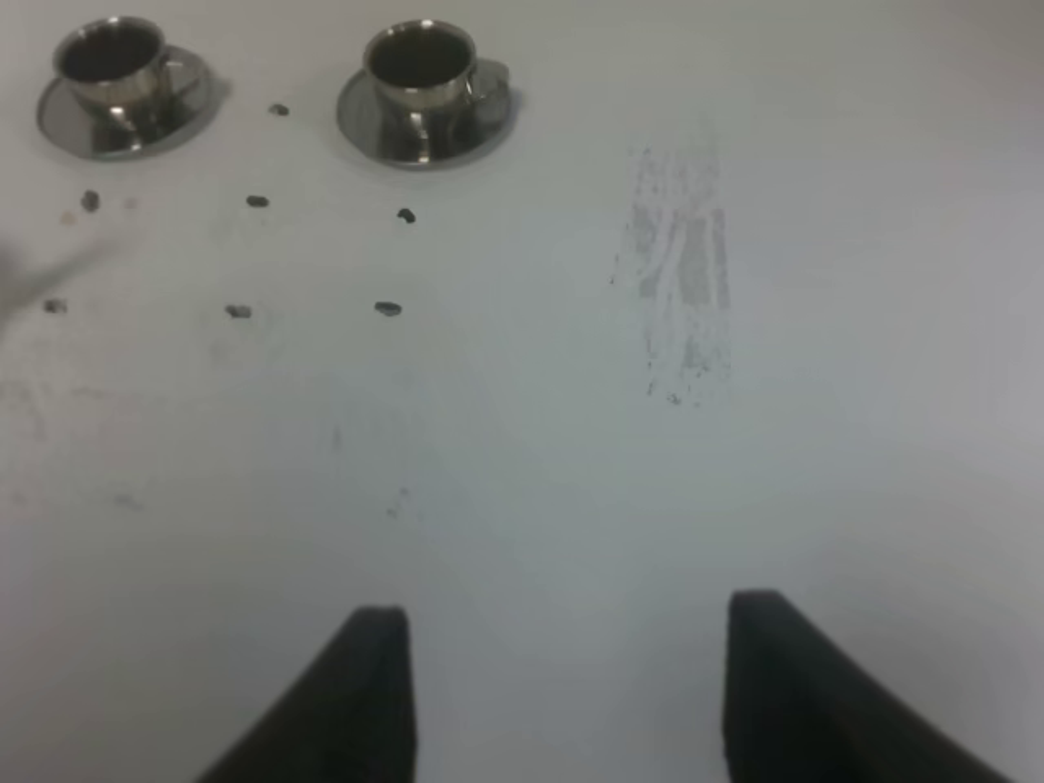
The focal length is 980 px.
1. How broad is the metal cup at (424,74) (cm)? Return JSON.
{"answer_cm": 6.7}
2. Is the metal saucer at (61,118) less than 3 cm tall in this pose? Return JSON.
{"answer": true}
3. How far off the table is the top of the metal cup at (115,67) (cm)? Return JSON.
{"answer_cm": 4.2}
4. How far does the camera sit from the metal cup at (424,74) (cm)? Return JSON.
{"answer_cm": 52.2}
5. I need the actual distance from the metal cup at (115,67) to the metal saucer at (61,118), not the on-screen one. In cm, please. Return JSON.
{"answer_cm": 4.0}
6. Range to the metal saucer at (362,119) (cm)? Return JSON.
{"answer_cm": 52.7}
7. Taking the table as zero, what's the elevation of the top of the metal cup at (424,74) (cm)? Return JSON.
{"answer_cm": 4.1}
